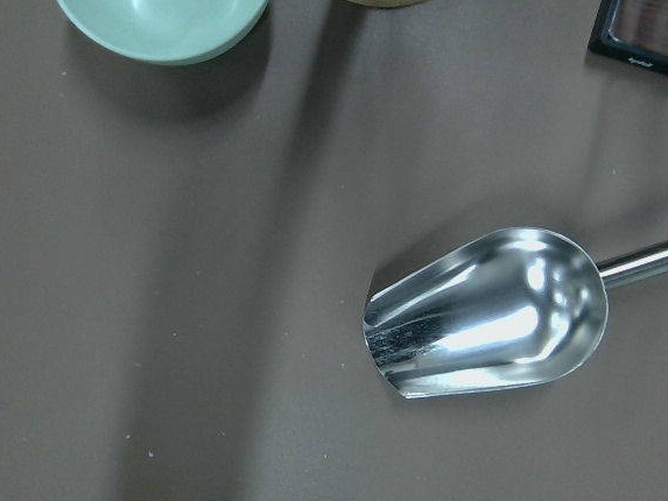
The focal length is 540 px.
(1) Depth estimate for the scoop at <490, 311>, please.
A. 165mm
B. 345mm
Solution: B. 345mm
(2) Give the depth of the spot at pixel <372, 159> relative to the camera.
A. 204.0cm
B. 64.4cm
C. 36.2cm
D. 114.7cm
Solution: C. 36.2cm
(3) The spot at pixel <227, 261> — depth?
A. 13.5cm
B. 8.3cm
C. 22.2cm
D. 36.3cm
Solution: D. 36.3cm
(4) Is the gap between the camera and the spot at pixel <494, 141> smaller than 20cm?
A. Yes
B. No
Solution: B. No
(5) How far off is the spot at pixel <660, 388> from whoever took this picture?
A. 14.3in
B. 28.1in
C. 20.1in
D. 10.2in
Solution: A. 14.3in
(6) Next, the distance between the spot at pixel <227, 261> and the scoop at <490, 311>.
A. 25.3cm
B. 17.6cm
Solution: B. 17.6cm
